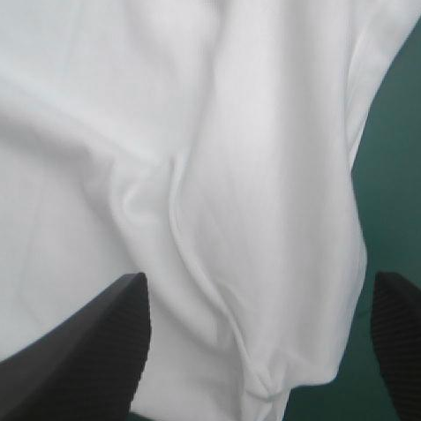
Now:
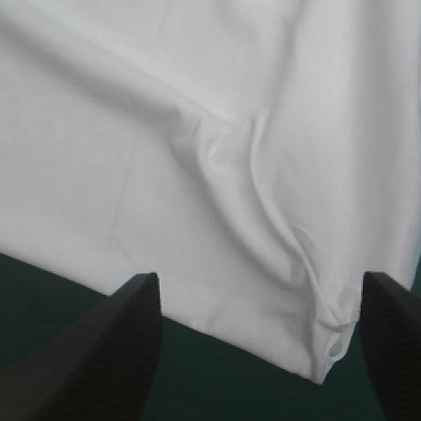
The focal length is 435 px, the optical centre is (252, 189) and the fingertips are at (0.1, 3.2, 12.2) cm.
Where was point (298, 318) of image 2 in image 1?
[226, 388]
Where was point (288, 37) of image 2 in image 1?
[208, 67]
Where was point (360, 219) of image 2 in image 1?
[289, 273]
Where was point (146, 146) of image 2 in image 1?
[55, 190]
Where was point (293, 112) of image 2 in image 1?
[214, 153]
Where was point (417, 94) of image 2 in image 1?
[343, 133]
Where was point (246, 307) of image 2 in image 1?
[171, 377]
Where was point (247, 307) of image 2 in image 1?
[172, 377]
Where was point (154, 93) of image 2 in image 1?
[64, 133]
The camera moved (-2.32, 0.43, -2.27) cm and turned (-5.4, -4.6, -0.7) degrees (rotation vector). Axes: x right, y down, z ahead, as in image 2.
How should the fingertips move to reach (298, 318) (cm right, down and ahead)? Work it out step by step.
Same point in image 1: (226, 388)
Lens distortion: small
Without the rotation = (226, 388) rotated by (5.4, 4.6, 0.7) degrees = (259, 340)
Disparity in x = 259 − 298 = -39 px
Pixels from centre = 259 − 252 = 7 px
Depth = (focal length × move right − pixels from centre × move ahead) / disparity = (435 × (-2.32) − 7 × (-2.27)) / (-39) = (-1009.2 − (-15.89)) / (-39) = -993.31 / (-39) = 25.5 cm
Right of the camera = (x − centre x) × depth / focal length = (298 − 252) × 25.5 / 435 = 2.7 cm
Down from the camera = (y − centre y) × depth / focal length = (318 − 189) × 25.5 / 435 = 7.6 cm
From the fingertips = (right, down, depth) − fingertips = (2.7, 7.6, 25.5) − (0.1, 3.2, 12.2) = (2.6, 4.4, 13.3) cm
Between the fingers? no
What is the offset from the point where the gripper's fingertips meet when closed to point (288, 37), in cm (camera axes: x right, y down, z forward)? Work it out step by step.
Same point in image 1: (208, 67)
Lens distortion: small
Without the rotation = (208, 67) rotated by (5.4, 4.6, 0.7) degrees = (244, 22)
Disparity in x = 244 − 288 = -44 px
Pixels from centre = 244 − 252 = -8 px
Depth = (focal length × move right − pixels from centre × move ahead) / disparity = (435 × (-2.32) − (-8) × (-2.27)) / (-44) = (-1009.2 − 18.16) / (-44) = -1027.36 / (-44) = 23.3 cm
Right of the camera = (x − centre x) × depth / focal length = (288 − 252) × 23.3 / 435 = 1.9 cm
Down from the camera = (y − centre y) × depth / focal length = (37 − 189) × 23.3 / 435 = -8.1 cm
From the fingertips = (right, down, depth) − fingertips = (1.9, -8.1, 23.3) − (0.1, 3.2, 12.2) = (1.8, -11.3, 11.1) cm
Between the fingers? no
